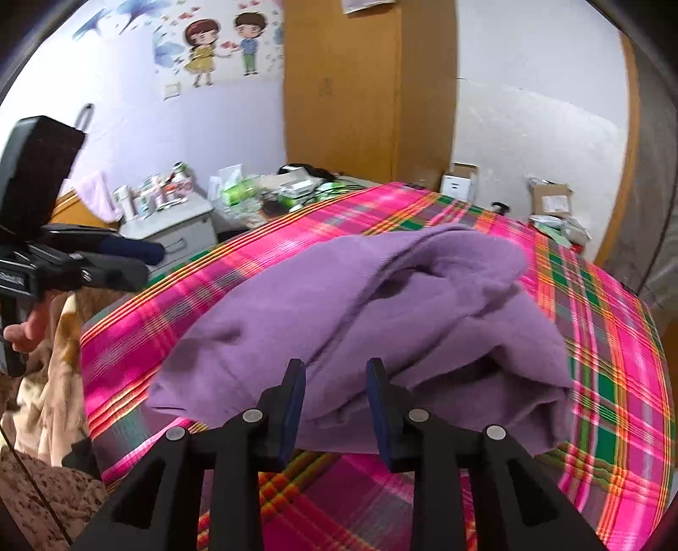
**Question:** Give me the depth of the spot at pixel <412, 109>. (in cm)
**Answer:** The z-distance from the camera to the spot at pixel <412, 109> is 84.0 cm.

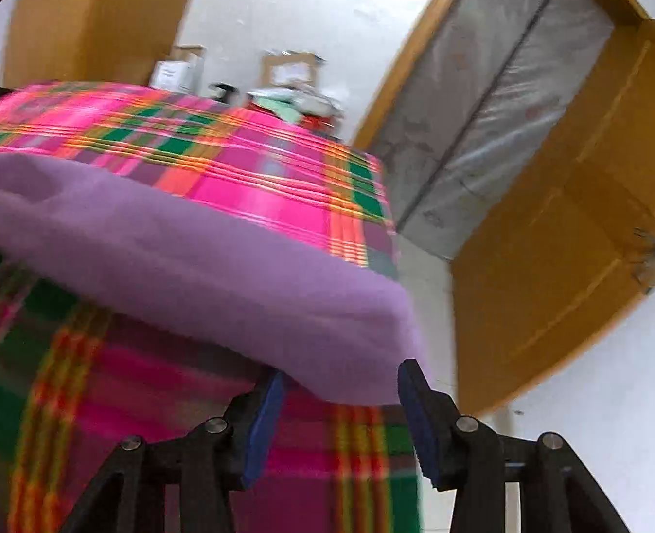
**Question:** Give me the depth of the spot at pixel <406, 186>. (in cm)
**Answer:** The z-distance from the camera to the spot at pixel <406, 186> is 152.9 cm.

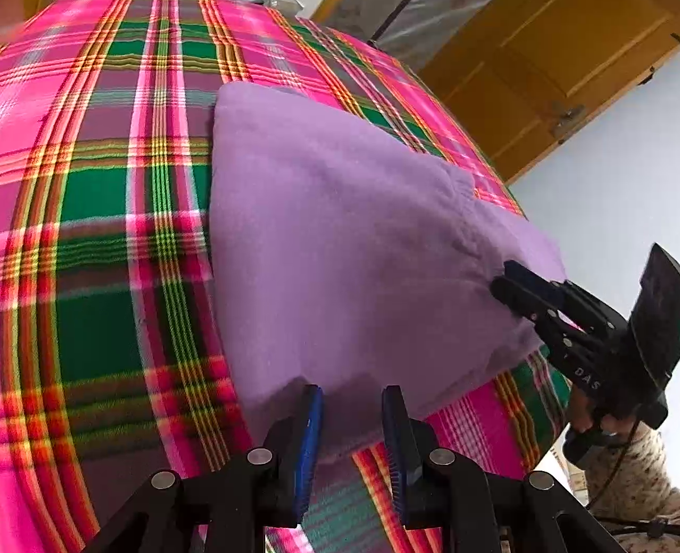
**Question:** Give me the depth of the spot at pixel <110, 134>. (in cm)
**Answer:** The z-distance from the camera to the spot at pixel <110, 134> is 15.1 cm.

